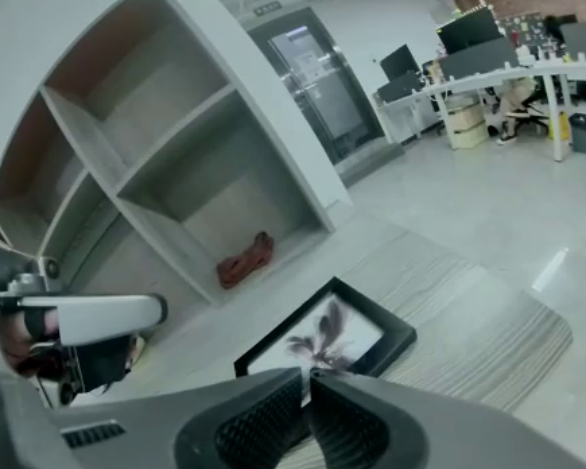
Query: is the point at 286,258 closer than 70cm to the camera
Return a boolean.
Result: true
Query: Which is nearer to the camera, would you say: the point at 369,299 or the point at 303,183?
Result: point at 369,299
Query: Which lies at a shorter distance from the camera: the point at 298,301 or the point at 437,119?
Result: point at 298,301
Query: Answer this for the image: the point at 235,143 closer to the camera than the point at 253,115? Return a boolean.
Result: false
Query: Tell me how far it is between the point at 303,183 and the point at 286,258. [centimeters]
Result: 13.8
